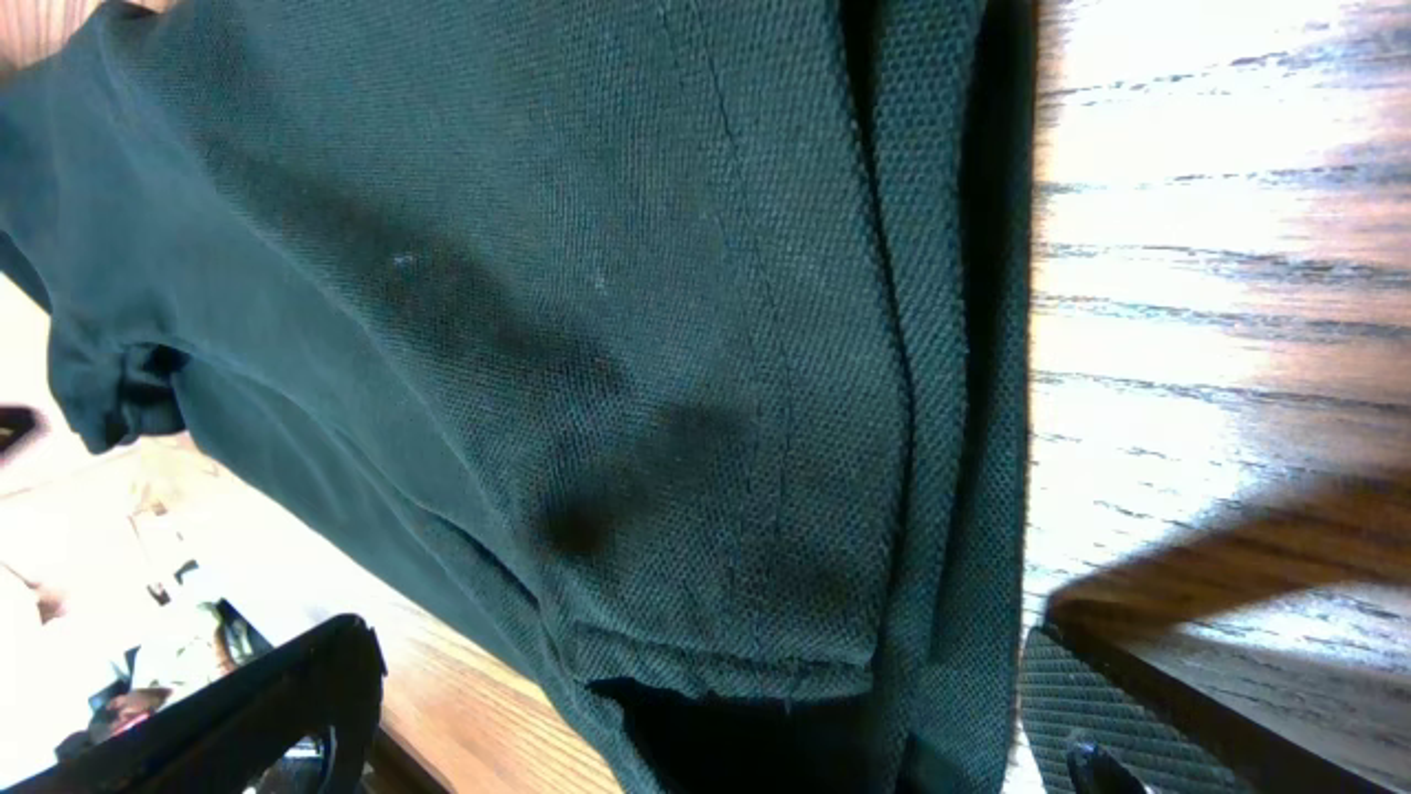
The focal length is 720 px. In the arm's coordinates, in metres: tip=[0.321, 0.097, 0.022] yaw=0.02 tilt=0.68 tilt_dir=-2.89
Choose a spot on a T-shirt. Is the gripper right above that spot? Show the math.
T-shirt: pixel (545, 272)
Where the gripper would land: (697, 657)
Error right in the image ≈ -0.044 m
Error up in the image ≈ 0.037 m
Image right, in the arm's axes = (cos(yaw), sin(yaw)) = (cos(0.02), sin(0.02)) = (1.000, 0.020)
Image up, in the arm's axes = (-sin(yaw), cos(yaw)) = (-0.020, 1.000)
Move = error right × image right + error up × image up = -0.044 × (1.000, 0.020) + 0.037 × (-0.020, 1.000) = (-0.045, 0.036) m
New position = tip + move = (0.321, 0.097) + (-0.045, 0.036) = (0.276, 0.133) m
Length of the move = √((-0.045)² + 0.036²) = 0.058 m
Lined up (within 0.02 m)? 0.058 ≥ 0.02, so no
